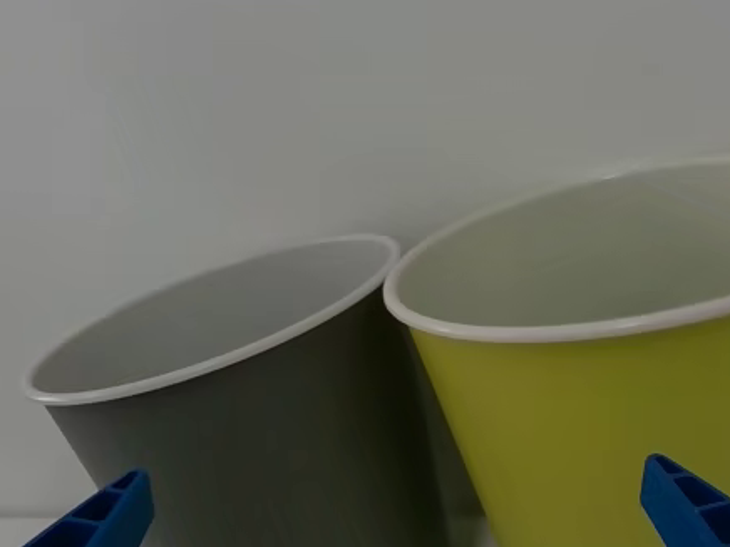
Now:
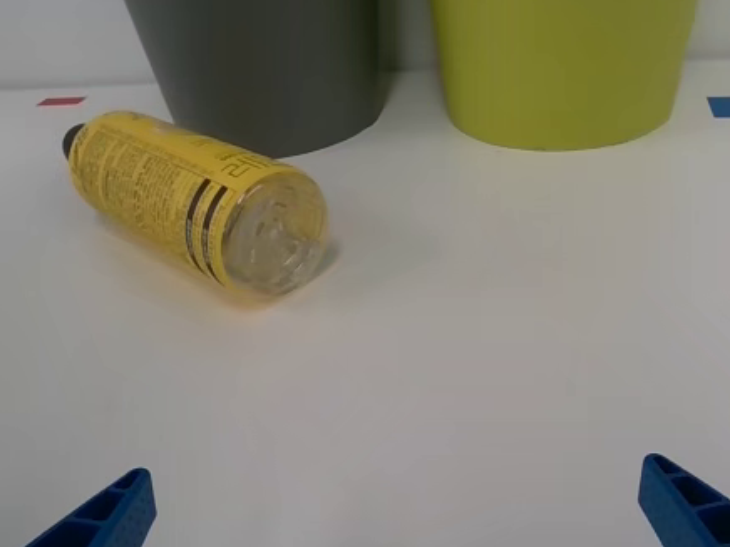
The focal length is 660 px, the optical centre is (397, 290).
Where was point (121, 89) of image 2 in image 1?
hidden
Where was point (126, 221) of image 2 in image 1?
out of view
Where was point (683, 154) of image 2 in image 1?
out of view
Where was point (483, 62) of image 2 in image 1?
out of view
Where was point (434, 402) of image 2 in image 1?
out of view
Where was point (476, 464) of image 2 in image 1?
out of view
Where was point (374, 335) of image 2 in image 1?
out of view
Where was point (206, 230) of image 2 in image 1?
out of view
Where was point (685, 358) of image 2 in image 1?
out of view
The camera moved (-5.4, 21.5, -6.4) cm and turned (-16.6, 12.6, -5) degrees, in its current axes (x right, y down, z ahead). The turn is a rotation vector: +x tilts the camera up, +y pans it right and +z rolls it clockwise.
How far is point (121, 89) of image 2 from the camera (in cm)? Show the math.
Match in image 1: hidden, so can't triangulate
Estimated depth ≈ 62.1 cm
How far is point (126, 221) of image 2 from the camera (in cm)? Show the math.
Match in image 1: out of view, so can't triangulate
Estimated depth ≈ 34.0 cm
